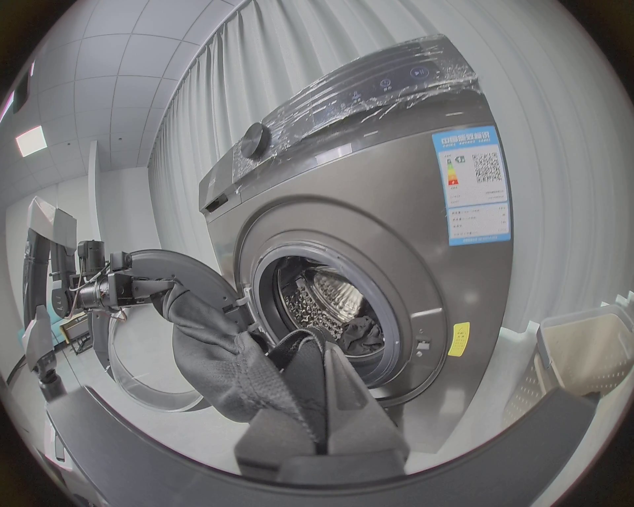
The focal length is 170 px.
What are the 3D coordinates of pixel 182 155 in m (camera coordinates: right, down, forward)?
(-1.570, -1.127, 1.489)

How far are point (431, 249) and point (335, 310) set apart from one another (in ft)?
1.78

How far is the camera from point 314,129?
0.18m

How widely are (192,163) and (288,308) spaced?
1.81 m

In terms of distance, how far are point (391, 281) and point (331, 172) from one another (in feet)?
0.50

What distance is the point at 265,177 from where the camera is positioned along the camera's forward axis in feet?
0.83

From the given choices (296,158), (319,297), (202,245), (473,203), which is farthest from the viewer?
(202,245)

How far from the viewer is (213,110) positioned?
1008mm

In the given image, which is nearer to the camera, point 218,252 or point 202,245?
point 218,252

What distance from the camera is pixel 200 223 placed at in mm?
1505

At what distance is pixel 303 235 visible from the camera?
261 millimetres

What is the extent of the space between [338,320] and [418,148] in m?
0.61

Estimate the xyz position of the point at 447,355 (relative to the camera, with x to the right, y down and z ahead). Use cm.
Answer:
(17.4, 13.9, 17.5)

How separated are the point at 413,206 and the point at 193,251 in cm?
229.2

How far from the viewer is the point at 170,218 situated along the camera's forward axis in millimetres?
2109

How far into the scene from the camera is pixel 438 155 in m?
0.13

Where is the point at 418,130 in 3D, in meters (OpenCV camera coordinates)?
(0.099, -0.120, 0.131)

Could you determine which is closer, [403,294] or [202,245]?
[403,294]

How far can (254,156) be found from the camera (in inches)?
9.29

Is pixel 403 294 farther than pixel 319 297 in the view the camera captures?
No

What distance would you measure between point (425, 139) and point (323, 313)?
0.63 m

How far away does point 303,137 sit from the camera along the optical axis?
18.9 cm

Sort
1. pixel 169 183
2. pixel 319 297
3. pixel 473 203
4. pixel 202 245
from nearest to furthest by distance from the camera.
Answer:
1. pixel 473 203
2. pixel 319 297
3. pixel 202 245
4. pixel 169 183
